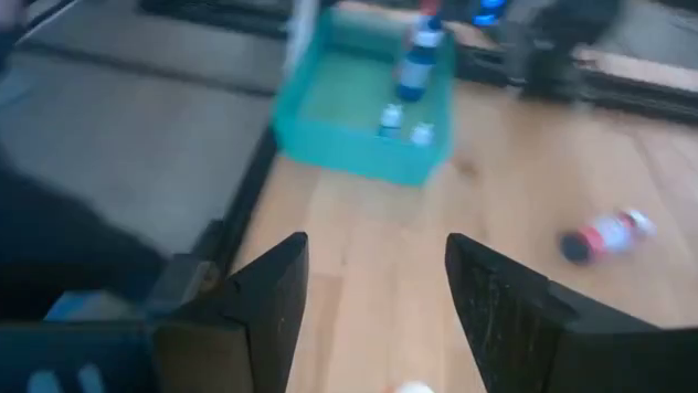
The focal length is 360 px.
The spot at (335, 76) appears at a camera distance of 50.6 cm.
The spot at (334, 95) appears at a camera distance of 48.2 cm.
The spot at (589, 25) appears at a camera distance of 47.1 cm.
